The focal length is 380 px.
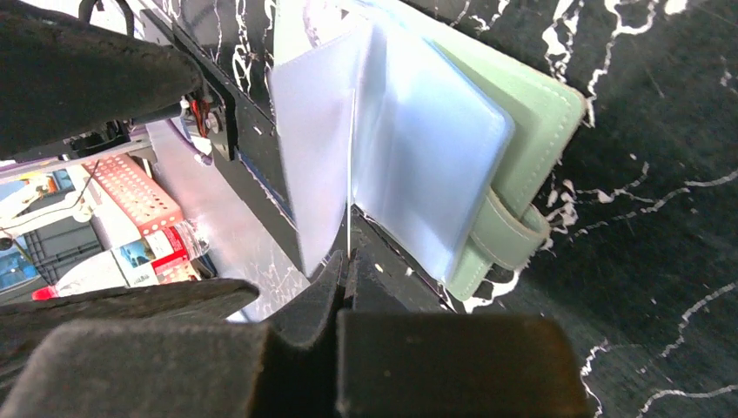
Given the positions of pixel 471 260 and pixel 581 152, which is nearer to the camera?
pixel 581 152

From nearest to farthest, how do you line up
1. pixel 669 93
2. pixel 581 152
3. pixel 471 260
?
pixel 669 93 < pixel 581 152 < pixel 471 260

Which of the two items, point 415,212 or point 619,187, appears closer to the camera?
point 619,187

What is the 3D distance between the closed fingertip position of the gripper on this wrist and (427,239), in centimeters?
3.8

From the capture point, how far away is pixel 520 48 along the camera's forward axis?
0.116 metres

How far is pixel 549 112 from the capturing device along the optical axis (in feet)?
0.370

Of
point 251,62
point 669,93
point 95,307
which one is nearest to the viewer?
point 95,307

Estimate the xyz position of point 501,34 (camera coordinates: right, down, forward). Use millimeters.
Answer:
(42, -57, 119)

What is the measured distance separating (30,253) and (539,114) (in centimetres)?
298.4

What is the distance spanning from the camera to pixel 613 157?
0.353 ft

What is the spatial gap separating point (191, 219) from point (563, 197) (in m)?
0.619

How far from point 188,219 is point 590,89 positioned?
621 millimetres

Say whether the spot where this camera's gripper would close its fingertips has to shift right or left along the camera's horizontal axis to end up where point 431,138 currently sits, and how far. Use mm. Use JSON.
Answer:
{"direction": "right", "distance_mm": 31}

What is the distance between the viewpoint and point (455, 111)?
126 millimetres

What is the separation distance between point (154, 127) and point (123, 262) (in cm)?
21.2

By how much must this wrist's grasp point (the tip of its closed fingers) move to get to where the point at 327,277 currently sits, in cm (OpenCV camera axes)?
(-0.4, 0.1, -4.1)

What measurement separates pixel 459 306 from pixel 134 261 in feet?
1.739

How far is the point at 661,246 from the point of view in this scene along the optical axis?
0.107 metres

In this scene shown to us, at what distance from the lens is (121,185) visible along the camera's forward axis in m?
0.695

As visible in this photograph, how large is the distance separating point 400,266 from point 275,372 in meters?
0.177

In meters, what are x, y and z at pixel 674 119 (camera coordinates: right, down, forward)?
(0.077, -0.023, 0.094)

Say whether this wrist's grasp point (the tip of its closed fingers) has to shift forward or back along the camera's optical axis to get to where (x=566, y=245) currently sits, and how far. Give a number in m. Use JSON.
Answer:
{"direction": "back", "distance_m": 0.020}

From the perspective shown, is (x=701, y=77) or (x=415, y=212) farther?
(x=415, y=212)

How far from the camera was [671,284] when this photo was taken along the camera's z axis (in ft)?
0.355

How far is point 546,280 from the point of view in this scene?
0.141 meters

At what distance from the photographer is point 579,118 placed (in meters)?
0.109

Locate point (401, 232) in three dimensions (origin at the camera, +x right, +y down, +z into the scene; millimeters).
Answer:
(16, 10, 184)
